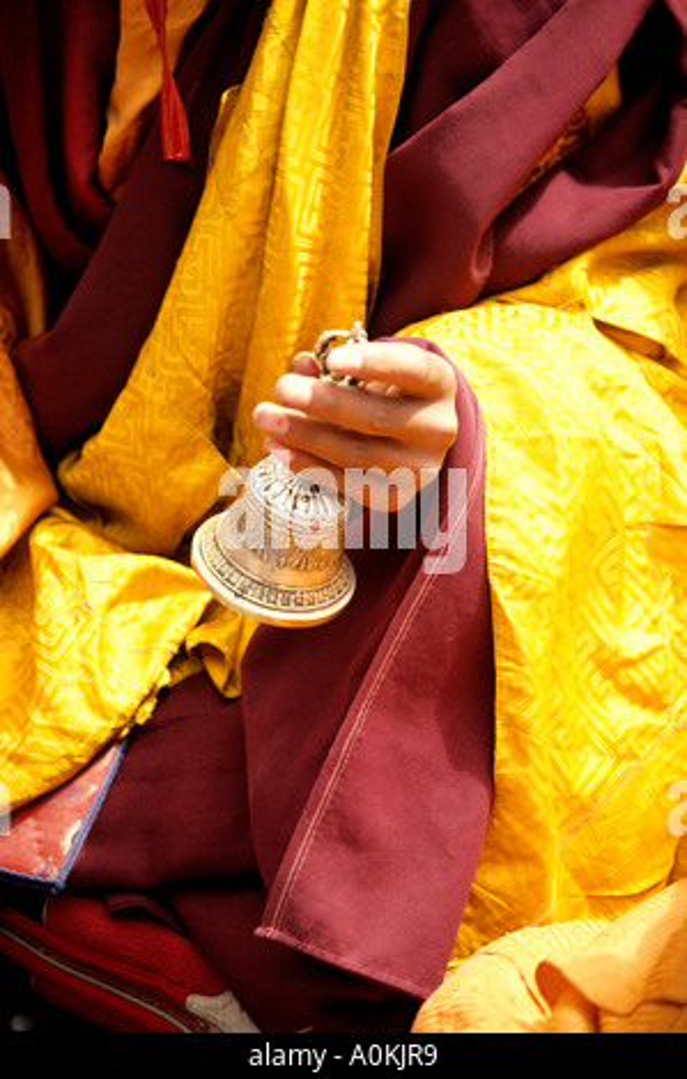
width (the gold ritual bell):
81mm
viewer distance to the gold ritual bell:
824mm
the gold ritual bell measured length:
165mm
